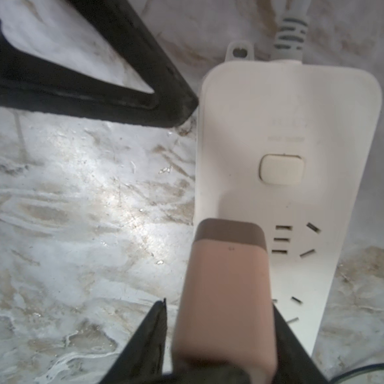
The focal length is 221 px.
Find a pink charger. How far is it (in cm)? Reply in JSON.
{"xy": [227, 290], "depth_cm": 6.3}
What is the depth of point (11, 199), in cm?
12.9
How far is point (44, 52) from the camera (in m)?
0.104
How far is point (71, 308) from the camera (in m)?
0.157
